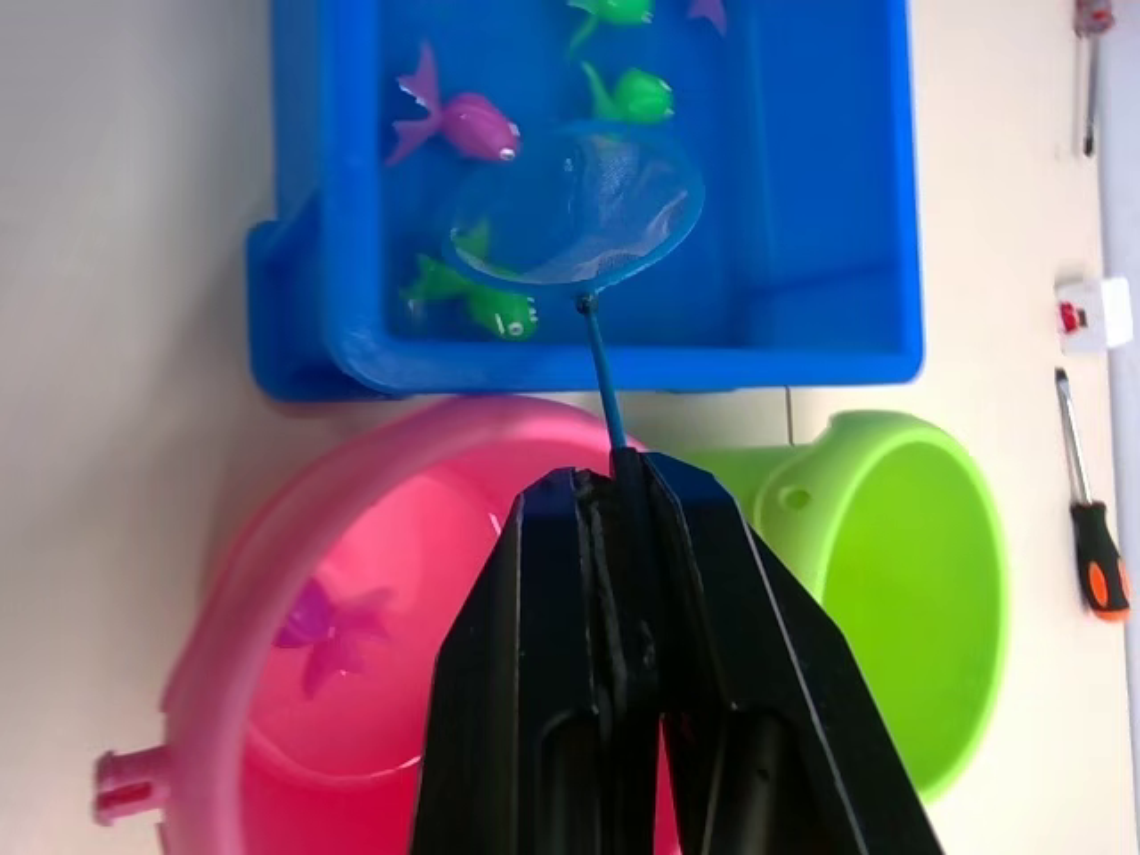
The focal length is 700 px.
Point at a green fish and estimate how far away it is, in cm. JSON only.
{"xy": [643, 97], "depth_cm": 24.3}
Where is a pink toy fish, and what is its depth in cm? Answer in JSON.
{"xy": [469, 120], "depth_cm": 20.1}
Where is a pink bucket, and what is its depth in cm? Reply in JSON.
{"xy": [291, 752], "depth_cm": 17.7}
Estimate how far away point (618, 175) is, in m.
0.222
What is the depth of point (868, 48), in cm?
23.4
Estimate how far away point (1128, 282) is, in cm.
51.1
